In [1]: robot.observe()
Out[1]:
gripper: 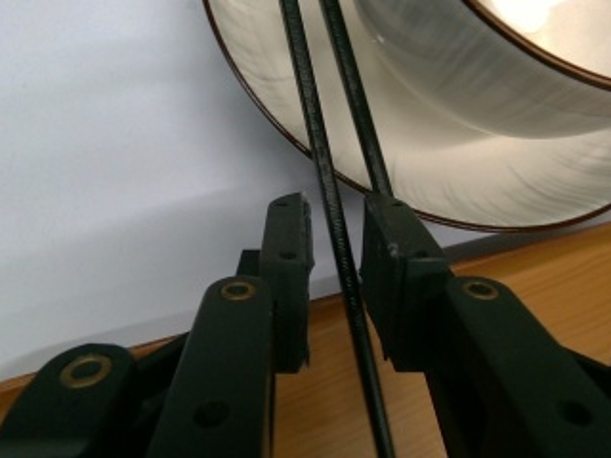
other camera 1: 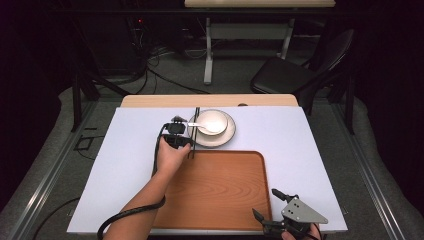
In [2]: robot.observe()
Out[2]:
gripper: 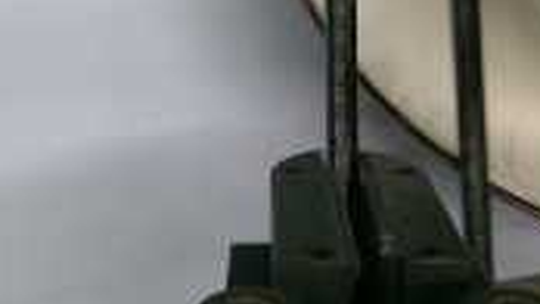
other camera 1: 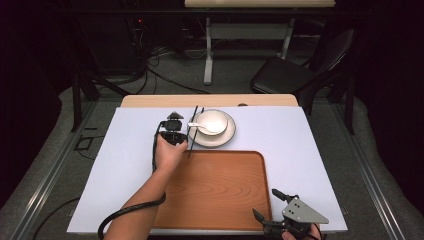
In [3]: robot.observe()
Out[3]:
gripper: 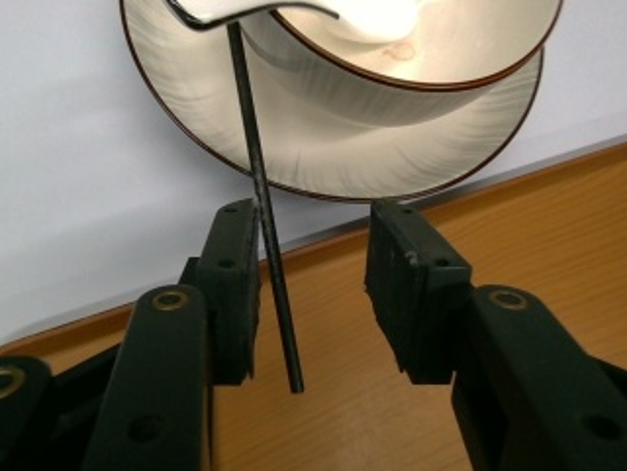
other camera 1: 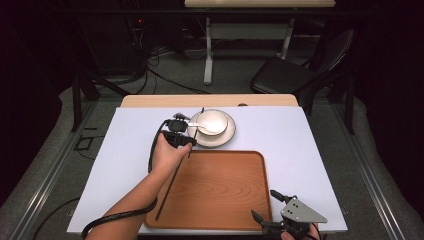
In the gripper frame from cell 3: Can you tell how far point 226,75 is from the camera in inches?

Its depth is about 7.1 inches.

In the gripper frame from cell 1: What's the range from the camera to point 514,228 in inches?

About 4.7 inches from the camera.

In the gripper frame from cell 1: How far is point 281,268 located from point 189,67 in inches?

Roughly 3.8 inches in a straight line.

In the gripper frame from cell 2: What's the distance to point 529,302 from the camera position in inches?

I'd say 2.8 inches.

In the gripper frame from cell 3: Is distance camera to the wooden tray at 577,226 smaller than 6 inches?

no

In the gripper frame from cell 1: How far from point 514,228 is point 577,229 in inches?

Straight line: 1.8 inches.

